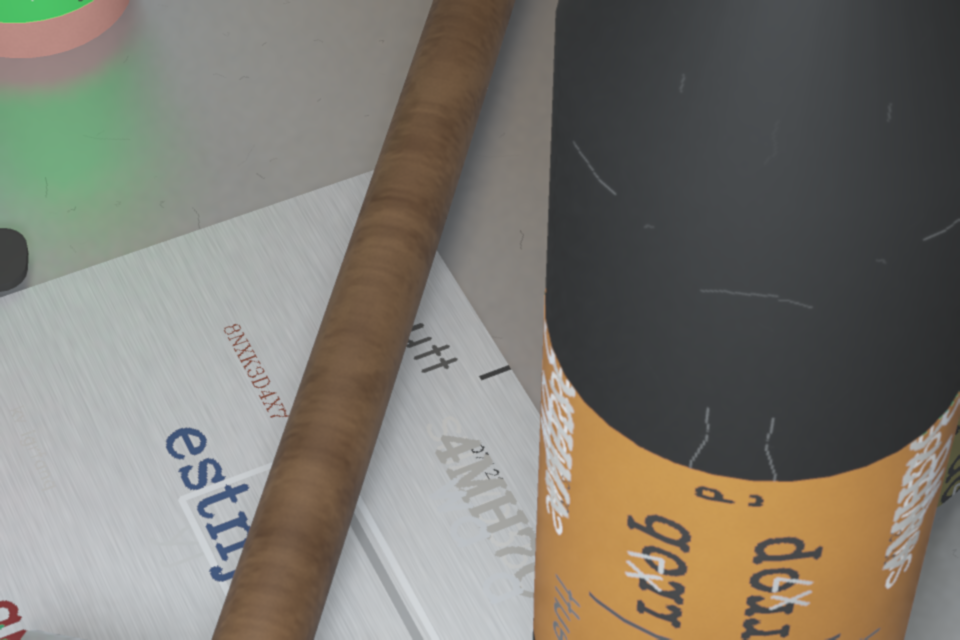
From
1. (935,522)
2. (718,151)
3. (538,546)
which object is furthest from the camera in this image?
(935,522)

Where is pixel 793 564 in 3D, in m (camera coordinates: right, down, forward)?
(0.063, 0.049, 0.499)

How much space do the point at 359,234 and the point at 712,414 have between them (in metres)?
0.25

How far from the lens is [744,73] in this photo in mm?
412

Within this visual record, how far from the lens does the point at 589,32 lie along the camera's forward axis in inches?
17.06

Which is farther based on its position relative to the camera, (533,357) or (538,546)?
(533,357)

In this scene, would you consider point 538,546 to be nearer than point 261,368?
Yes

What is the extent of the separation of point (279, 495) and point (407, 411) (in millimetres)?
61

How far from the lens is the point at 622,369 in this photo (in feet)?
1.54

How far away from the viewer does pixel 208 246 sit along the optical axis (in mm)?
724

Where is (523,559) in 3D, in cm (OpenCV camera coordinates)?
(1.1, 6.3, 65.3)

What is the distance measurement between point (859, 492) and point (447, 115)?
27.0cm

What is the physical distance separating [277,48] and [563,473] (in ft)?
0.98

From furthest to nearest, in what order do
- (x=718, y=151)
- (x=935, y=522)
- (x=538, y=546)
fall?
(x=935, y=522) > (x=538, y=546) > (x=718, y=151)

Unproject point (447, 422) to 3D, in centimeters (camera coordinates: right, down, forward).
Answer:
(-0.9, 2.8, 68.2)

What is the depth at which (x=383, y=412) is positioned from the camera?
66.6 cm

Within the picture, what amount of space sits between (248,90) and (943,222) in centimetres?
37.3

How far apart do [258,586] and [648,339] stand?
19.1 cm

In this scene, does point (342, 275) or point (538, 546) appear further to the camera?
point (342, 275)

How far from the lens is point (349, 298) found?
678 mm

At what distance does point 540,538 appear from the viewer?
55.5cm

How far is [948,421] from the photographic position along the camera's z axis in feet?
1.62

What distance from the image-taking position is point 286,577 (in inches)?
24.35
